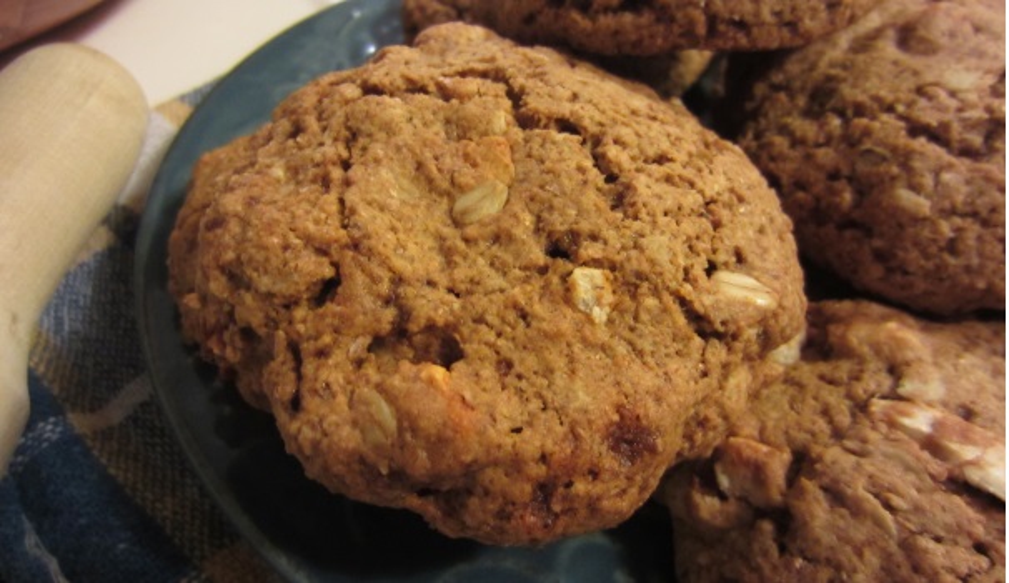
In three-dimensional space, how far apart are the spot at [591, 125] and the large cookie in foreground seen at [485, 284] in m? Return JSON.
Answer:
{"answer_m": 0.028}
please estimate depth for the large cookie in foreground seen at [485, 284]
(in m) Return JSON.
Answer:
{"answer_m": 0.141}
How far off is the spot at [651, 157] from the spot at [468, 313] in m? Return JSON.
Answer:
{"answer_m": 0.034}
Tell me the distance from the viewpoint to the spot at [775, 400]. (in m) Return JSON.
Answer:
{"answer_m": 0.157}
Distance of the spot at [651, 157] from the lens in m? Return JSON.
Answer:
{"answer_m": 0.154}
